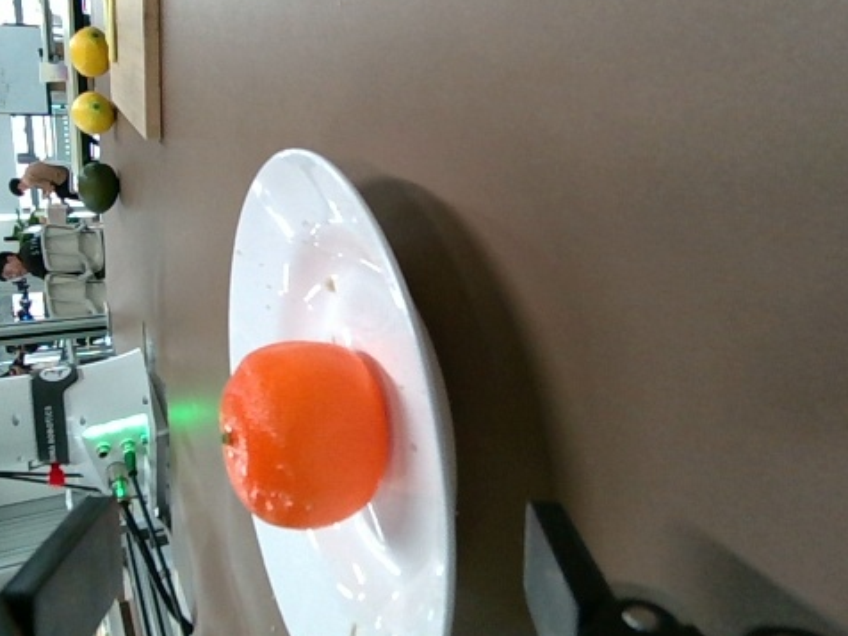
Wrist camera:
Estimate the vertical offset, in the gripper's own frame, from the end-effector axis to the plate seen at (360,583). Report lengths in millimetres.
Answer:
down by 87 millimetres
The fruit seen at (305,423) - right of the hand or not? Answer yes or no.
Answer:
no
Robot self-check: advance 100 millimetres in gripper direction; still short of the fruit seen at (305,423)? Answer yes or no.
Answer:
no
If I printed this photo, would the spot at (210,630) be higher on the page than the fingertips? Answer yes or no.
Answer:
no
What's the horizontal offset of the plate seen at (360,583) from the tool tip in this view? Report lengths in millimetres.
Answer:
right by 6 millimetres
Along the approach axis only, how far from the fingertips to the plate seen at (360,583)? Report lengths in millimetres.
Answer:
approximately 113 millimetres
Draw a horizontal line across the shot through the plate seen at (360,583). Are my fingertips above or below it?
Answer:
above
